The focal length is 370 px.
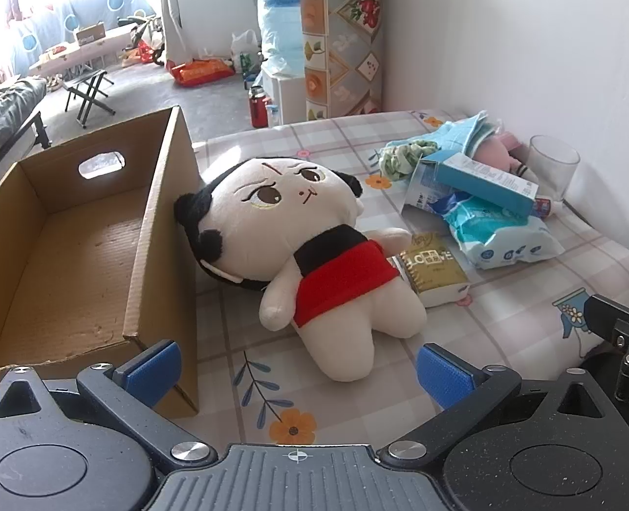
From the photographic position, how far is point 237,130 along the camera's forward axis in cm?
150.3

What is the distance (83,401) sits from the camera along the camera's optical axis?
75 mm

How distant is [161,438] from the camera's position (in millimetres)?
61

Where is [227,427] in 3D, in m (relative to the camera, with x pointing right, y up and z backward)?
(-0.063, -0.126, -0.243)

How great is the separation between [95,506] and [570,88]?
1.888 feet

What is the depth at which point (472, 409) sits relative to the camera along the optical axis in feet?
0.237

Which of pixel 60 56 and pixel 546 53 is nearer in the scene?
pixel 546 53

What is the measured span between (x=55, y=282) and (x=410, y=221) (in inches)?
16.76

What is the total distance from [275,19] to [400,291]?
37.93 inches

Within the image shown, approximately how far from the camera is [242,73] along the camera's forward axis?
6.824ft

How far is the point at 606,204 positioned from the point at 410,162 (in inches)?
11.05

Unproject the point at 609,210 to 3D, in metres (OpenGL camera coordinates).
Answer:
(0.390, 0.060, -0.367)

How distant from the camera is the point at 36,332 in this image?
307 millimetres

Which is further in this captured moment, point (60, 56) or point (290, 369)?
point (60, 56)

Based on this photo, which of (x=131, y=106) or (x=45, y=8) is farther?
(x=45, y=8)

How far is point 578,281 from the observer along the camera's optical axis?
11.97 inches

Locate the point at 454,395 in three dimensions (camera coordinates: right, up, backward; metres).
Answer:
(0.046, -0.045, -0.108)

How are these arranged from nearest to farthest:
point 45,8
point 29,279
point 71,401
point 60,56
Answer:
1. point 71,401
2. point 29,279
3. point 60,56
4. point 45,8

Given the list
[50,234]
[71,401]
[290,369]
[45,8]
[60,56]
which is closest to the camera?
[71,401]

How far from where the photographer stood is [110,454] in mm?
52

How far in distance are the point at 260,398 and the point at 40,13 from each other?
4.128 m

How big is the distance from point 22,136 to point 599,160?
157.3 cm

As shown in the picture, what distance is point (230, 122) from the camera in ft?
5.155
